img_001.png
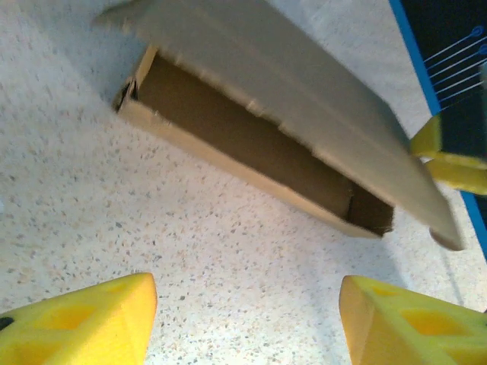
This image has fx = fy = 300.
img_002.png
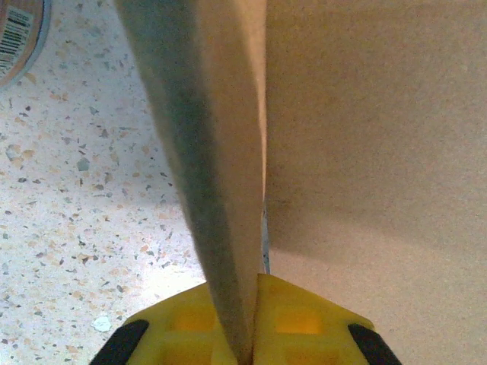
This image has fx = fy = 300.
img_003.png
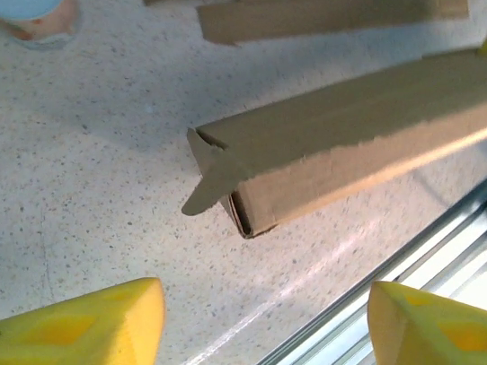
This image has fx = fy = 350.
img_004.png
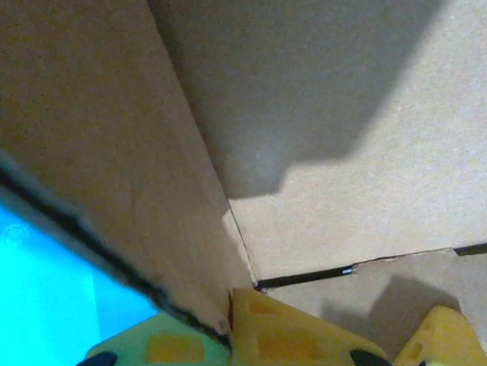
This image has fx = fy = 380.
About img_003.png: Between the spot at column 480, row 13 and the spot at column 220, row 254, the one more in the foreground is the spot at column 220, row 254.
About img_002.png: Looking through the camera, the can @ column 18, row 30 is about 8.5 cm away.
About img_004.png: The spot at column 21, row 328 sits 68.0 cm from the camera.
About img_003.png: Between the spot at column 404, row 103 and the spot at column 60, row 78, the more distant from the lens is the spot at column 60, row 78.
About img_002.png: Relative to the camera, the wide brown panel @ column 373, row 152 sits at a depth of 10.8 cm.
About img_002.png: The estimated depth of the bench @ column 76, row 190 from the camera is 11.0 cm.
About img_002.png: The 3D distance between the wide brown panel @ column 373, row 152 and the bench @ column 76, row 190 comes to 11.1 cm.
